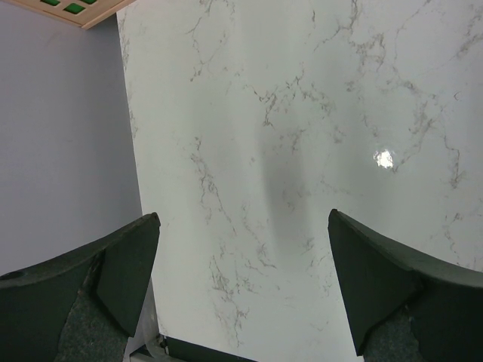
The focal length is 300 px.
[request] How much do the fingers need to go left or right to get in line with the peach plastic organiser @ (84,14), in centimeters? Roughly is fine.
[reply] Left by 17 cm.
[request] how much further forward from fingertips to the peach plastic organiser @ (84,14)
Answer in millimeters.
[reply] 254 mm.
